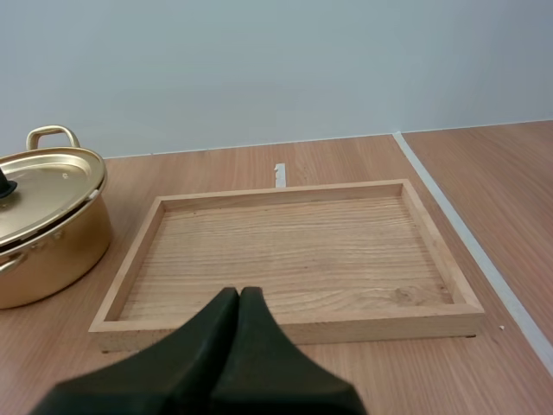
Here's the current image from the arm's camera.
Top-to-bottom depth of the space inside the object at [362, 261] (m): 0.016 m
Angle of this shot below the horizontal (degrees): 36 deg
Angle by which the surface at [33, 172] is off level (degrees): 2 deg
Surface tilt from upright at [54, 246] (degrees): 13 deg
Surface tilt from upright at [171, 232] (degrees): 89 deg
